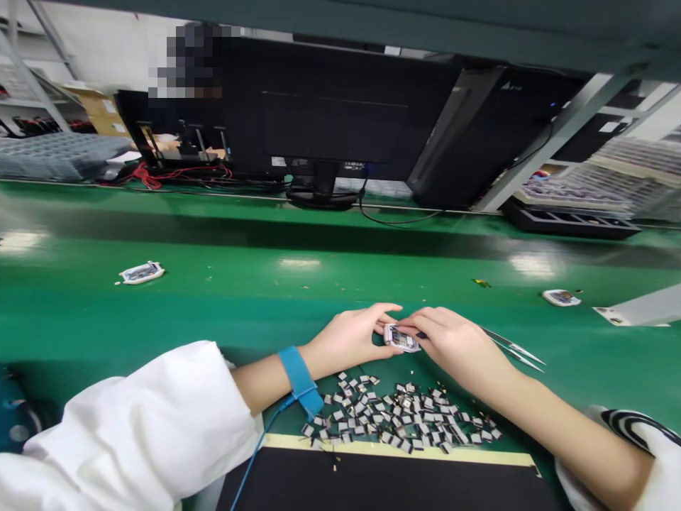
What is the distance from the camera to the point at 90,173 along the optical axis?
473mm

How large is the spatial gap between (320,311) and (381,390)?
0.416ft

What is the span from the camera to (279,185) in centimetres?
61.4

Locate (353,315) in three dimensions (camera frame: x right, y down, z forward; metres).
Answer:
(0.013, 0.085, 0.240)

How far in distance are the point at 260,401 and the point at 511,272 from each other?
1.794 feet

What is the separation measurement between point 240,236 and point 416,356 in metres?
0.628

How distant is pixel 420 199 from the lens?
0.654 metres

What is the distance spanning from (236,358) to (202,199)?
0.530 meters

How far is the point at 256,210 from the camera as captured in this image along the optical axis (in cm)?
60.8

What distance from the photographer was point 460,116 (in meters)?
0.520

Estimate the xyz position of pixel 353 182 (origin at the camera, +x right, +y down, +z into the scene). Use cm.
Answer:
(3.5, -28.5, 66.1)

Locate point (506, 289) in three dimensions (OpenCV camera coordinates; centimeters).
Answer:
(28.7, 7.8, 42.1)

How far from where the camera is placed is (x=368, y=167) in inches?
22.59

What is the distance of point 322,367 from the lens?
205 millimetres

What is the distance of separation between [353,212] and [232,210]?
34.3 centimetres

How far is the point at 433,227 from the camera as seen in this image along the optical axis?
0.590 metres

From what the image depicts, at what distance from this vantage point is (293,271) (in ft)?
1.264

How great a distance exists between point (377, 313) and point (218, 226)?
619 millimetres
